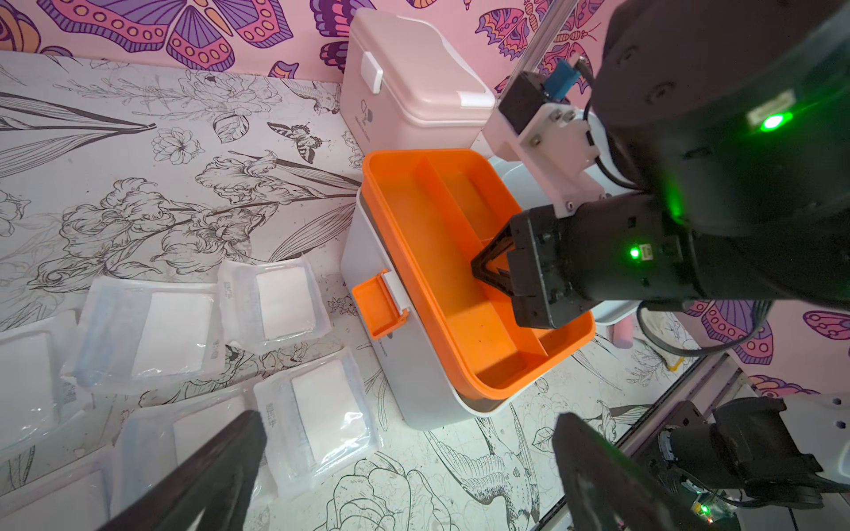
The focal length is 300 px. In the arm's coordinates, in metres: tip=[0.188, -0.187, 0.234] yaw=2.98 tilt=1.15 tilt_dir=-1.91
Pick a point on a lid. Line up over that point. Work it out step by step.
Lid: pixel (432, 82)
Going straight down, the gripper lands at: (321, 474)
Offset right in the image ~ 0.053 m
Offset up in the image ~ 0.390 m
Image right, in the arm's axes = (cos(yaw), sin(yaw)) = (cos(2.98), sin(2.98)) = (-0.987, 0.161)
Image up, in the arm's axes = (-sin(yaw), cos(yaw)) = (-0.161, -0.987)
Move = offset right * image right + offset up * image up = 0.053 * (-0.987, 0.161) + 0.390 * (-0.161, -0.987) = (-0.115, -0.376) m
Target = tip + move = (0.188, -0.187) + (-0.115, -0.376) = (0.073, -0.563) m
Distance to move = sqrt((-0.115)**2 + (-0.376)**2) = 0.393 m
Lined up before moving (within 0.02 m)? 0.393 >= 0.02, so no
